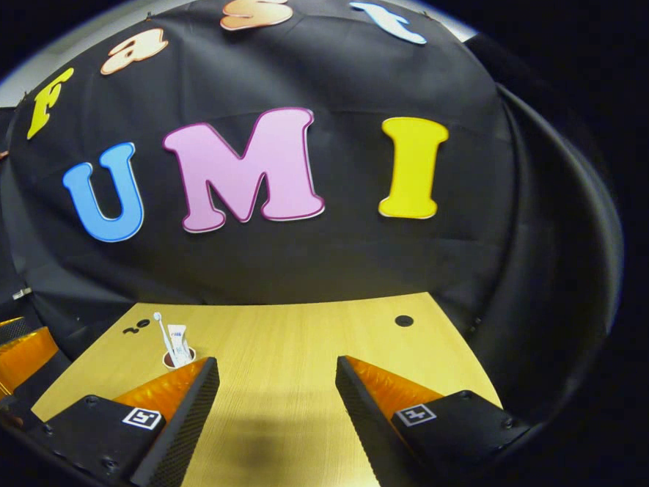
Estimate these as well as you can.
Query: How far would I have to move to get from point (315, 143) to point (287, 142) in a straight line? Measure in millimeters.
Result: About 65 millimetres.
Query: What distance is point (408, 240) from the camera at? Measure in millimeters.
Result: About 660 millimetres.
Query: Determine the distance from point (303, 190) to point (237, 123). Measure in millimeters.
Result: About 244 millimetres.
